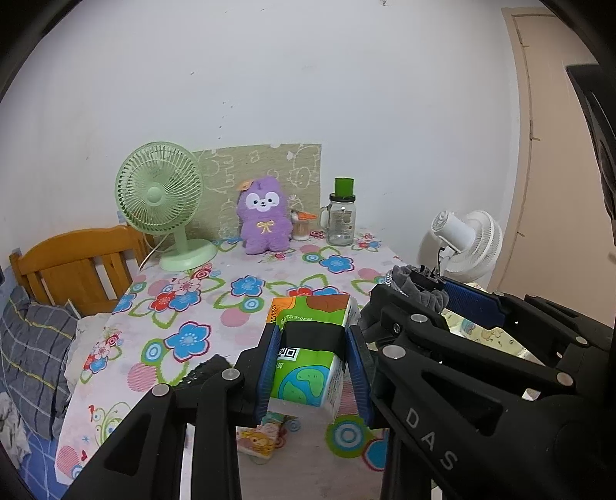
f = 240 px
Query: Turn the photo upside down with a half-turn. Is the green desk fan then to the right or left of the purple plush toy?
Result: Right.
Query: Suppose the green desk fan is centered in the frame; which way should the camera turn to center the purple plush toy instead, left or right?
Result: Right.
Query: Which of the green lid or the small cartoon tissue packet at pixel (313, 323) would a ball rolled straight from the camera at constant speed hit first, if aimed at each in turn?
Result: The small cartoon tissue packet.
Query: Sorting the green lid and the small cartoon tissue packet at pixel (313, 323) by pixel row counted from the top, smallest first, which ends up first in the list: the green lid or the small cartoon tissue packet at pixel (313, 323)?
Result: The green lid.
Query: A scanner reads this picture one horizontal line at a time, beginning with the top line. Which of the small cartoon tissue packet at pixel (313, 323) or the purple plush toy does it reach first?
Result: The purple plush toy.
